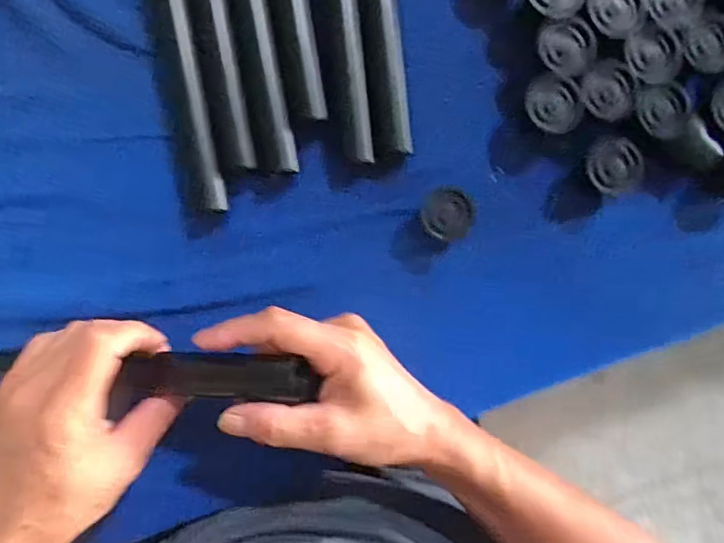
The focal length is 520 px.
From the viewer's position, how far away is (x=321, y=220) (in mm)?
360

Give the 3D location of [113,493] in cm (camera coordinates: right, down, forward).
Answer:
(-13.6, 12.2, 28.8)

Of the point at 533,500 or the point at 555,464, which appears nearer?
the point at 533,500

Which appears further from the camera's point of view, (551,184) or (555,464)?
(555,464)

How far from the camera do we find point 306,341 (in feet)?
0.92

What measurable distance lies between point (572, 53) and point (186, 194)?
0.27 metres

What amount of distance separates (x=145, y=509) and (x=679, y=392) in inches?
41.44

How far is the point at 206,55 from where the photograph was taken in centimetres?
33.8

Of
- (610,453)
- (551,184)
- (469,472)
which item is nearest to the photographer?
(469,472)

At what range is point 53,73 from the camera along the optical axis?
1.162 feet

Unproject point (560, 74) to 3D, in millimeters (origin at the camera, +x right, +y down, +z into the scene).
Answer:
(126, -125, 323)

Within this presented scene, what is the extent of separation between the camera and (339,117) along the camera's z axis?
0.34 meters

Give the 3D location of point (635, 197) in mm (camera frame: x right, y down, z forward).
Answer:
(188, -51, 347)

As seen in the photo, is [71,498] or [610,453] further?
[610,453]

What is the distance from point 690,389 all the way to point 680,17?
960 mm

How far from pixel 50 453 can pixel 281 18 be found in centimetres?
28.4

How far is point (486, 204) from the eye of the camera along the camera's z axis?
1.180 ft

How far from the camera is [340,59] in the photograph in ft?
1.10

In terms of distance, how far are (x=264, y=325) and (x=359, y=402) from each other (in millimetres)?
67

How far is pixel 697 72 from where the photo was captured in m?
0.32

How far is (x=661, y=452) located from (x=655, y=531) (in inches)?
6.79

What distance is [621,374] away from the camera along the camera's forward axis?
103.5cm

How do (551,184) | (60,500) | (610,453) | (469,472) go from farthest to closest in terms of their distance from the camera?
(610,453)
(551,184)
(469,472)
(60,500)
